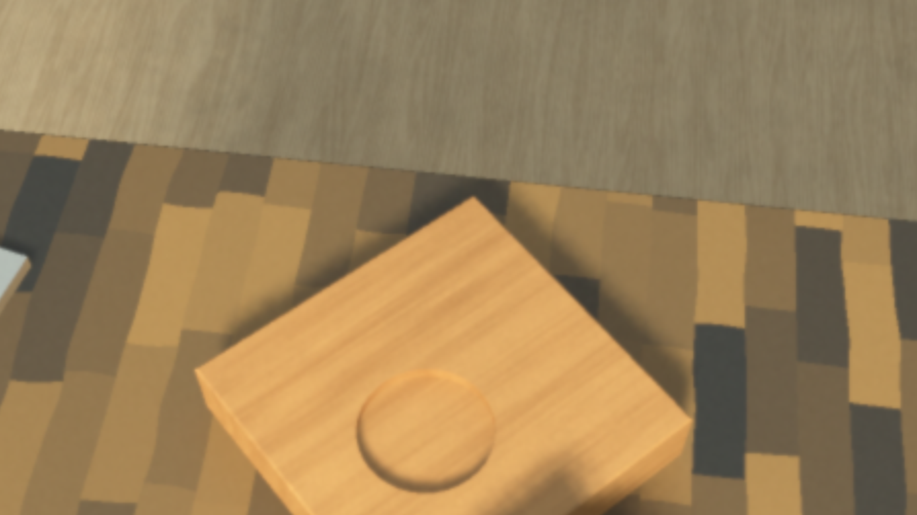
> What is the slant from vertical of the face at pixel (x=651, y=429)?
89 degrees
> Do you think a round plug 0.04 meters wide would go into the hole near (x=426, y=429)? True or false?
False
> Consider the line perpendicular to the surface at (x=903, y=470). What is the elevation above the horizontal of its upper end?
90 degrees
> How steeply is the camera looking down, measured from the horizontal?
55 degrees
